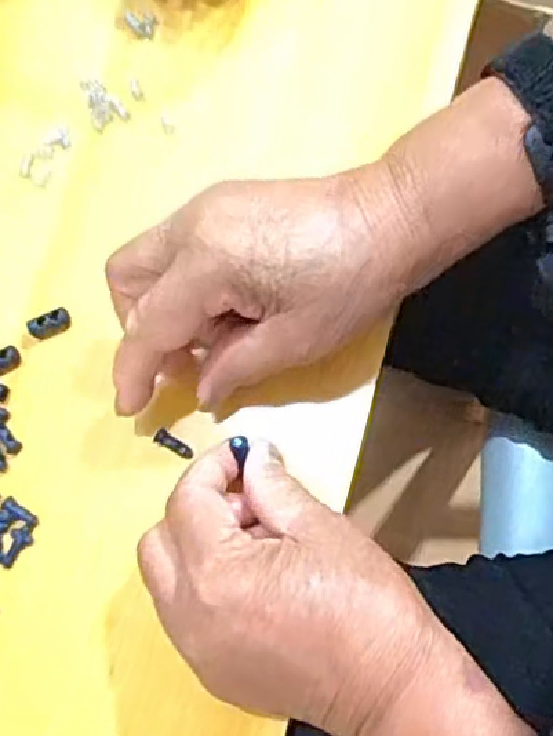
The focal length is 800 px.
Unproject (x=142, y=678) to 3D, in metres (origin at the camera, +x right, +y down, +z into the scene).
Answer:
(-0.056, 0.133, 0.333)

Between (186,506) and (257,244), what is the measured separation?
0.327ft

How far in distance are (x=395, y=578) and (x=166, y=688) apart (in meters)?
0.12

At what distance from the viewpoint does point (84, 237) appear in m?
0.38

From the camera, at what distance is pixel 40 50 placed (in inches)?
16.33

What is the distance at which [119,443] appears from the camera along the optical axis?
1.183 ft

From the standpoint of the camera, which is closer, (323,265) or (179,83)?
(323,265)

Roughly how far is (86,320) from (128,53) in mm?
130

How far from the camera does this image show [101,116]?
400 mm

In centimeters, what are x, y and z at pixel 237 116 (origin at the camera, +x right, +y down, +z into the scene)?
(-1.6, -11.3, 39.1)

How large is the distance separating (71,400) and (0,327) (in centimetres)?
4.7

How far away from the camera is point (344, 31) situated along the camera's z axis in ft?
1.29

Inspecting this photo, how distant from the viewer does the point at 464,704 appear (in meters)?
0.26

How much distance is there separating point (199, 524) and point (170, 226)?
0.12 m

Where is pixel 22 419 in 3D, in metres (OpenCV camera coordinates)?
(-0.112, 0.026, 0.370)

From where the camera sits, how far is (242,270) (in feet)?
0.96

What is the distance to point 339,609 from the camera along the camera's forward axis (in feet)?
0.89

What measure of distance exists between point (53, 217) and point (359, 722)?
261 millimetres

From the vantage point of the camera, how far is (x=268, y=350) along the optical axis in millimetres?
315
